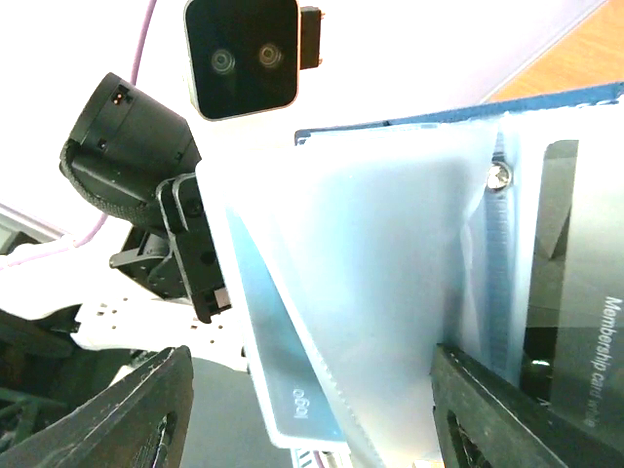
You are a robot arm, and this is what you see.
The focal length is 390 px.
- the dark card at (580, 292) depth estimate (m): 0.079
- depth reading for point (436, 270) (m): 0.088
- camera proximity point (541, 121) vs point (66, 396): point (541, 121)
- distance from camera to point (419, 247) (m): 0.086
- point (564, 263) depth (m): 0.079
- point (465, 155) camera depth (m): 0.080
